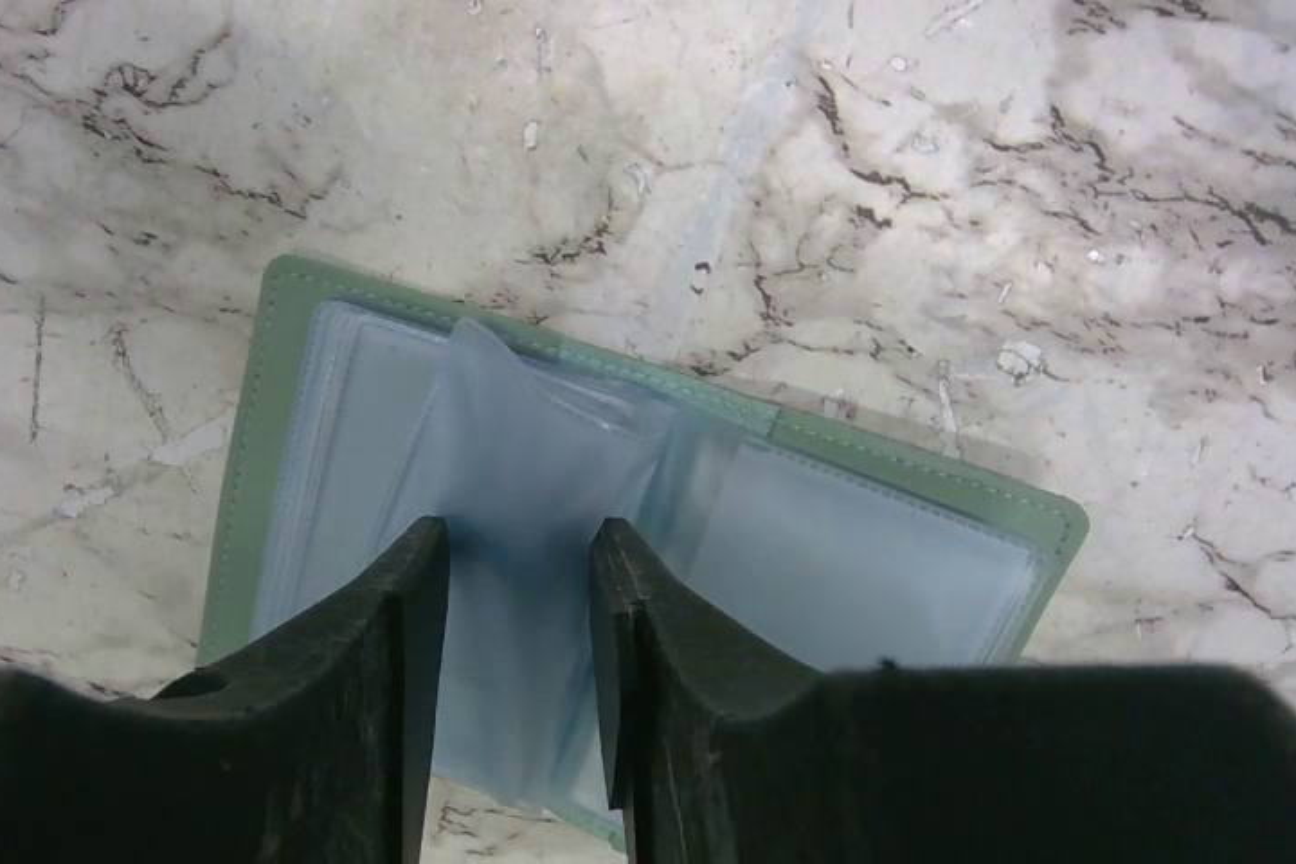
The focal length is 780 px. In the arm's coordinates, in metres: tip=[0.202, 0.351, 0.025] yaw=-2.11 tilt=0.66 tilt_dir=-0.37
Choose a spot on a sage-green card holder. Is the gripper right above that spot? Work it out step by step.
Sage-green card holder: pixel (882, 553)
Where the gripper would land: (524, 525)
Offset right in the image ≈ 0.070 m
Offset up in the image ≈ -0.006 m
Image right, in the arm's axes = (cos(yaw), sin(yaw)) = (cos(-2.11), sin(-2.11)) = (-0.513, -0.858)
Image up, in the arm's axes = (-sin(yaw), cos(yaw)) = (0.858, -0.513)
Move = offset right × image right + offset up × image up = 0.070 × (-0.513, -0.858) + (-0.006) × (0.858, -0.513) = (-0.041, -0.057) m
New position = tip + move = (0.202, 0.351) + (-0.041, -0.057) = (0.161, 0.294) m
Distance to move = √((-0.041)² + (-0.057)²) = 0.070 m
Lined up (within 0.02 m)? 0.070 ≥ 0.02, so no
